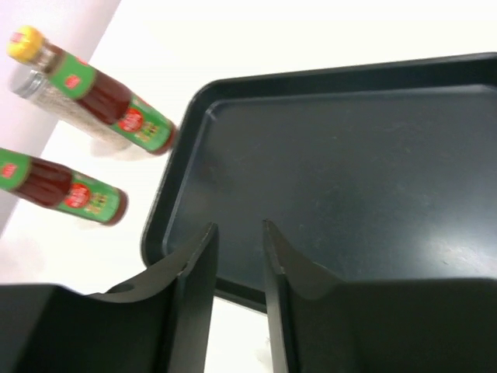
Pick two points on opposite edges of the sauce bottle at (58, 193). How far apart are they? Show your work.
Real span ≈ 5.1 cm
Edges: (54, 209), (66, 166)
Span in the image = sqrt((66 - 54)^2 + (209 - 166)^2) = 45 px
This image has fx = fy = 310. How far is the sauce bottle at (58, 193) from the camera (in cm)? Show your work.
Distance from the camera = focal length * real span / span in the image = 310 * 5.1 / 45 = 35.1 cm
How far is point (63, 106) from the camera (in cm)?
37.1
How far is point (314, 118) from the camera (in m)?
0.322
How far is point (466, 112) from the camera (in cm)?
25.5
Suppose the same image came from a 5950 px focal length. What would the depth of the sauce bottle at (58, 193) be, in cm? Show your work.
Distance from the camera = focal length * real span / span in the image = 5950 * 5.1 / 45 = 674.3 cm
